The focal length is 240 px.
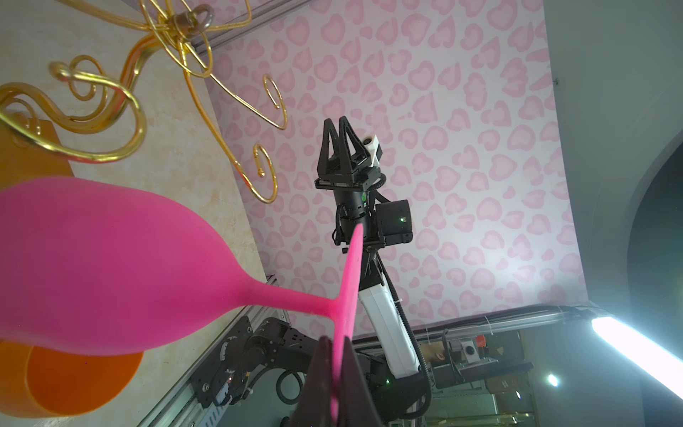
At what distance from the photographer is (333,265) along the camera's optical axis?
0.824 m

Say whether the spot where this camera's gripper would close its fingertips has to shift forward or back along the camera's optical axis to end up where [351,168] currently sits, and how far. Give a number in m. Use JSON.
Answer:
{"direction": "forward", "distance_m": 0.273}

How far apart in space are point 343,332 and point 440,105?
75.3 cm

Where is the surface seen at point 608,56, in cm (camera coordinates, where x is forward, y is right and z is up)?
(152.1, 175.8, 93.6)

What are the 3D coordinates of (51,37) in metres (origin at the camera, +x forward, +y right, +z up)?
(0.365, -0.431, 0.254)

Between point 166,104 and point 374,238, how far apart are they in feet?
1.806

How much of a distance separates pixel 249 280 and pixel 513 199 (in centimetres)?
82.7

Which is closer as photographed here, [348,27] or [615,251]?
[348,27]

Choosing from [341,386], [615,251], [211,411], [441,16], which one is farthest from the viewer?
[615,251]

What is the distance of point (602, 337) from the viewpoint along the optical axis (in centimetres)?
57.8

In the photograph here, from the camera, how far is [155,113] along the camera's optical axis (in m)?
0.517

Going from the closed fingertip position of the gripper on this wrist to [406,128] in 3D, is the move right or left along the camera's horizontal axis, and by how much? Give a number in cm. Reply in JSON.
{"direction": "right", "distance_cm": 22.1}

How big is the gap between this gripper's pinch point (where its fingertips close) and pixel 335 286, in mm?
763

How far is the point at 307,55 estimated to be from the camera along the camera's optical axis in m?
0.715

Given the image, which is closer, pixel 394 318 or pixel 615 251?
pixel 394 318

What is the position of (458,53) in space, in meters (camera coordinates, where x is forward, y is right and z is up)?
(0.655, 0.345, 0.411)

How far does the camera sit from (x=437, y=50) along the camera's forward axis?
2.166 ft

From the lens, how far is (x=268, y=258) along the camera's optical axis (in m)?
0.853

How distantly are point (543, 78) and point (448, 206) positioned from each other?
39.1 cm

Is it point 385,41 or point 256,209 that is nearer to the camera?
point 385,41

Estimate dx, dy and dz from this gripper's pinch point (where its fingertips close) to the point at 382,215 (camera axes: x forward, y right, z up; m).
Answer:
(0.322, 0.088, 0.047)

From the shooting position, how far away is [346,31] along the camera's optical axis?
2.247 feet

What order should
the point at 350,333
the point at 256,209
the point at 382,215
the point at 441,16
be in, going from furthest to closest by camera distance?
1. the point at 256,209
2. the point at 441,16
3. the point at 382,215
4. the point at 350,333

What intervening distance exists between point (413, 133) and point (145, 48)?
67.0cm

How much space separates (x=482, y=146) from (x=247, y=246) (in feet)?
2.459

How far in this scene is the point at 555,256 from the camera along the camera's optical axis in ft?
2.300

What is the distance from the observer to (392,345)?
432 millimetres
